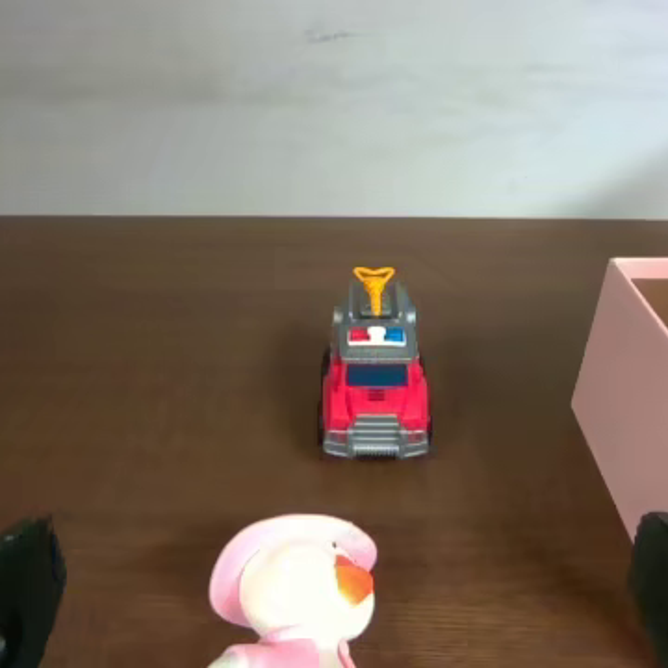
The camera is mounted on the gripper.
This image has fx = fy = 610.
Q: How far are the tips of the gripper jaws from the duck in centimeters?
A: 14.9
